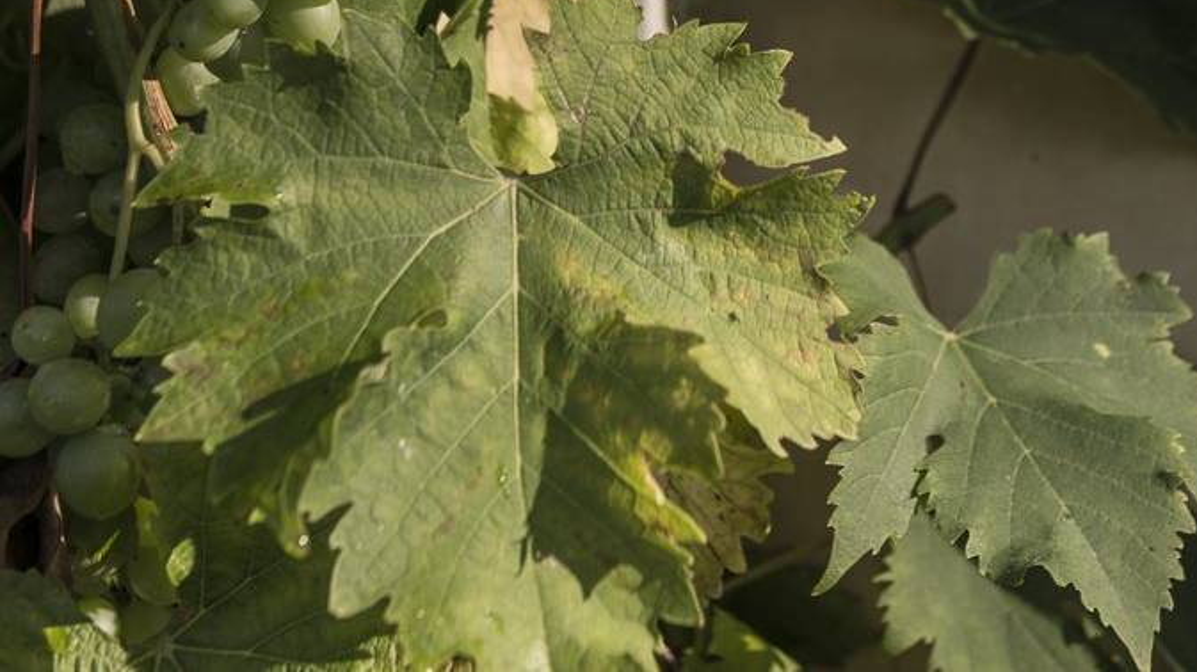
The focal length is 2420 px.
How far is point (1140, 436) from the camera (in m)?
0.566
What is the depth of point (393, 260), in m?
0.499
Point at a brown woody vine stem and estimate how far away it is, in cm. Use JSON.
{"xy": [31, 128], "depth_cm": 53.6}
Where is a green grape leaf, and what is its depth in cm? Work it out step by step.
Position in the image: (504, 320)
Edge pixels: (162, 384), (840, 251)
Size in the image = sqrt((840 - 162)^2 + (384 - 251)^2) = 691 px
True size: about 14.0 cm
Distance from the camera = focal length * true size / size in the image = 2420 * 14.0 / 691 = 49.0 cm
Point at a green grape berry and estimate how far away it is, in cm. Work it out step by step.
Position in the image: (98, 473)
Edge pixels: (59, 495), (137, 452)
Size in the image = sqrt((137 - 59)^2 + (495 - 452)^2) = 89 px
True size: about 1.8 cm
Distance from the camera = focal length * true size / size in the image = 2420 * 1.8 / 89 = 48.9 cm
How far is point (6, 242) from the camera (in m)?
0.541
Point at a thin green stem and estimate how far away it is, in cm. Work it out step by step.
Position in the image: (137, 141)
Edge pixels: (116, 276), (169, 2)
Size in the image = sqrt((169 - 116)^2 + (276 - 2)^2) = 279 px
True size: about 5.9 cm
Distance from the camera = focal length * true size / size in the image = 2420 * 5.9 / 279 = 51.2 cm
